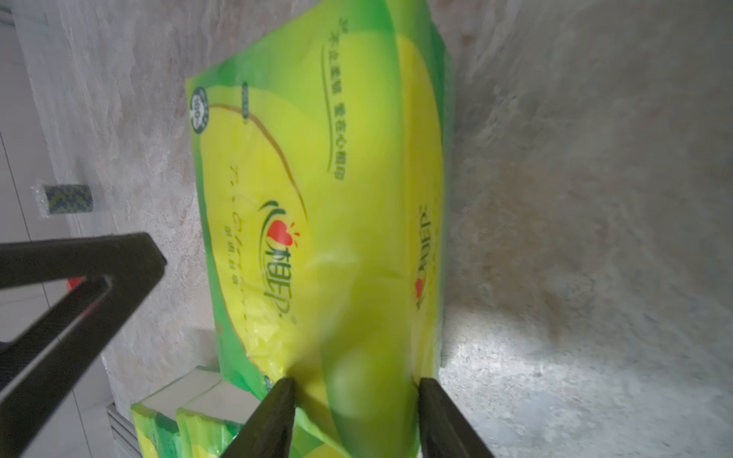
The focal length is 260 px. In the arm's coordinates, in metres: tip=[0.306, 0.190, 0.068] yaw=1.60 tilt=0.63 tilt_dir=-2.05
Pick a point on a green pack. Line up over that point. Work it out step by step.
Green pack: pixel (317, 178)
Going straight down, the gripper lands at: (356, 388)
Offset right in the picture ≈ -0.006 m
Offset up in the picture ≈ 0.070 m
Picture right, in the arm's axes = (cos(yaw), sin(yaw)) = (cos(1.60), sin(1.60)) = (-0.029, 1.000)
Picture up, in the arm's axes = (-sin(yaw), cos(yaw)) = (-1.000, -0.029)
Move = offset right * picture right + offset up * picture up = -0.006 * (-0.029, 1.000) + 0.070 * (-1.000, -0.029) = (-0.070, -0.008) m
New position = tip + move = (0.306, 0.190) + (-0.070, -0.008) = (0.236, 0.182) m
Length of the move = sqrt((-0.070)^2 + (-0.008)^2) = 0.070 m
Lined up to begin with (within 0.02 m)? 0.070 >= 0.02, so no
